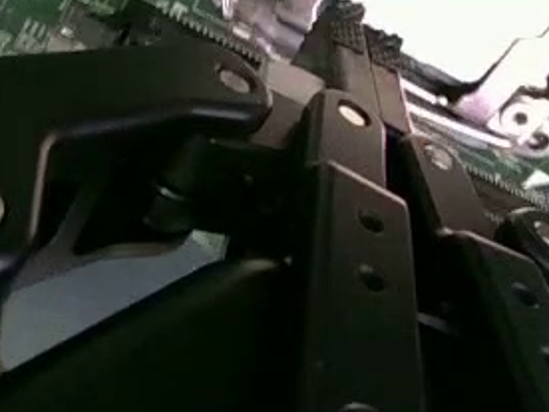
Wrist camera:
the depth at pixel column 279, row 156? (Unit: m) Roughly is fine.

0.11 meters.

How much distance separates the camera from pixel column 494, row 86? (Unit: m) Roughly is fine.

0.18 meters.

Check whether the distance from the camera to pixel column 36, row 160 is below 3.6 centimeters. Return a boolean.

False

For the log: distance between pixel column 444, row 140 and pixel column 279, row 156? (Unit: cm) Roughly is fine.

9 centimeters.

